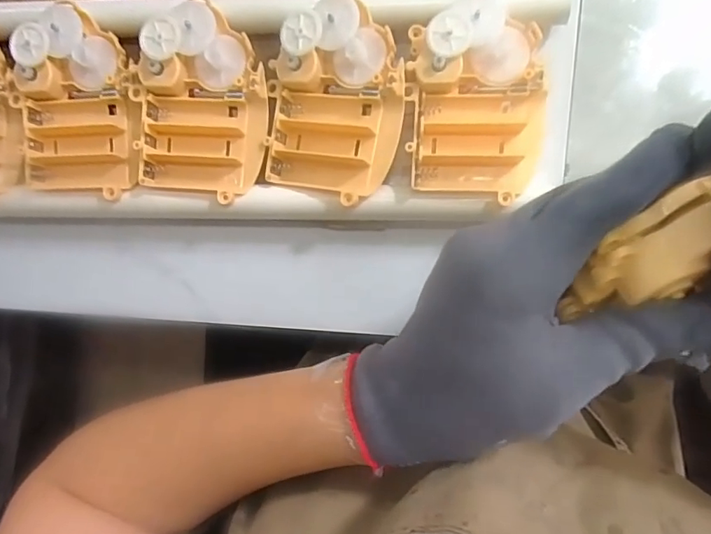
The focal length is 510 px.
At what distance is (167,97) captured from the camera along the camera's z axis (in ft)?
0.953

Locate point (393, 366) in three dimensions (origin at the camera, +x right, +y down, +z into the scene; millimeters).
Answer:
(15, 40, 203)

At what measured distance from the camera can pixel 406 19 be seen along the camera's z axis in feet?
0.934

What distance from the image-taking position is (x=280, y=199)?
0.293 meters

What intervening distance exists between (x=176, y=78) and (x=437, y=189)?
15.4cm

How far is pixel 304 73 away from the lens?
0.920ft

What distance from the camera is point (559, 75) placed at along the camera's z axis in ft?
1.026

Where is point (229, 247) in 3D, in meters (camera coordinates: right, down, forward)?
(-0.079, -0.012, 0.315)

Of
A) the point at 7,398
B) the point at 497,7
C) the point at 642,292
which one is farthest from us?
the point at 7,398

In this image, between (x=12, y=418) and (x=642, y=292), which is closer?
(x=642, y=292)

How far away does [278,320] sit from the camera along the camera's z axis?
320 mm

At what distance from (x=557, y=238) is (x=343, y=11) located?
0.573 ft

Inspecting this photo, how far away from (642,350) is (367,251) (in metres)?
0.173

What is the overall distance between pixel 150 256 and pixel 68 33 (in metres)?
0.129

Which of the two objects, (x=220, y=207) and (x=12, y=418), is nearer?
(x=220, y=207)

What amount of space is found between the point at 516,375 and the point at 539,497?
0.061 m

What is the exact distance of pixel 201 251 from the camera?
31.6 cm

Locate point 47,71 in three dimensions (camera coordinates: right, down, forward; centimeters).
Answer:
(-17.2, -10.9, 28.4)

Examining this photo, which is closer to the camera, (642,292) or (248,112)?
(642,292)

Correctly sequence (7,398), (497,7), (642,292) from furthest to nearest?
(7,398), (497,7), (642,292)

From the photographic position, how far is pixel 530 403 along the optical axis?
171mm

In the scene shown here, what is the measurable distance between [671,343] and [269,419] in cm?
15.4

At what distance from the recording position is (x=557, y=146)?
314 millimetres
